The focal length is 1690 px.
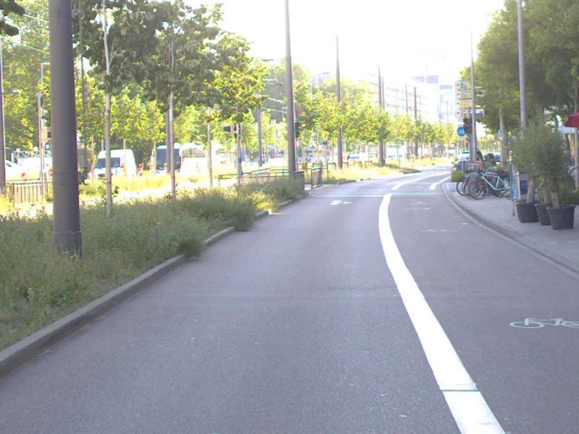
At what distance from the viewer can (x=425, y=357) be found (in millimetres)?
13718

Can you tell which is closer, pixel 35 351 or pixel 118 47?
pixel 35 351

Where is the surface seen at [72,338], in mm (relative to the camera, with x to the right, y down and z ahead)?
(-1797, 999, 14084)

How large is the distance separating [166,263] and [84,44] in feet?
12.2

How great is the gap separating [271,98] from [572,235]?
2625cm

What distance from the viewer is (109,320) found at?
16.1m

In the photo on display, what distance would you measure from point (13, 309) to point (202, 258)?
33.0 feet

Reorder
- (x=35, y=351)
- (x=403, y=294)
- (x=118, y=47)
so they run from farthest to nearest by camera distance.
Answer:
(x=118, y=47) → (x=403, y=294) → (x=35, y=351)

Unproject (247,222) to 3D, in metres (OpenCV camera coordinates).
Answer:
(-0.87, 0.11, 35.31)

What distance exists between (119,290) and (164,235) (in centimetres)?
387

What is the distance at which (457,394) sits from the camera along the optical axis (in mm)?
11554

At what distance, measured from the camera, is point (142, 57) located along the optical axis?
26468mm

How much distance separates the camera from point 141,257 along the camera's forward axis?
906 inches

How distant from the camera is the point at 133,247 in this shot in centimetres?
2421

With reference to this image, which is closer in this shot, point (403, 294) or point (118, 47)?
point (403, 294)

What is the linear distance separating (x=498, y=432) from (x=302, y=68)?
60.5 metres

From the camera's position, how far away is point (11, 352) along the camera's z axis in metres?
13.1

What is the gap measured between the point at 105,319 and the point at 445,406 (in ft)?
18.7

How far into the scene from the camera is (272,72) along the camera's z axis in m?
56.4

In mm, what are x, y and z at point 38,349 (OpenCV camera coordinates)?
(-1908, 1002, 12950)

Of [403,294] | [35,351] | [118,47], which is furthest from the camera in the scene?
[118,47]

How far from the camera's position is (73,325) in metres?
15.1
